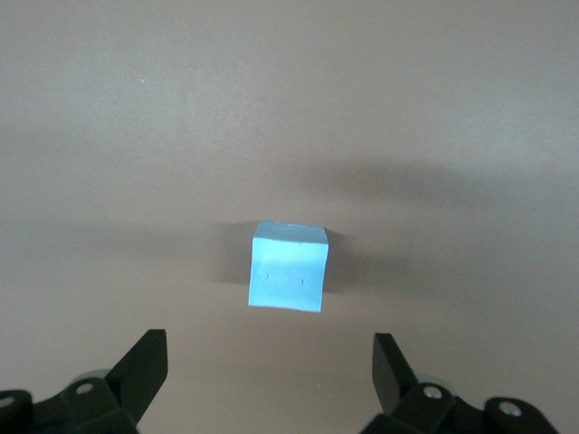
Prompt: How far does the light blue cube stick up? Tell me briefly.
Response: In this pose, the height of the light blue cube is 2.2 inches.

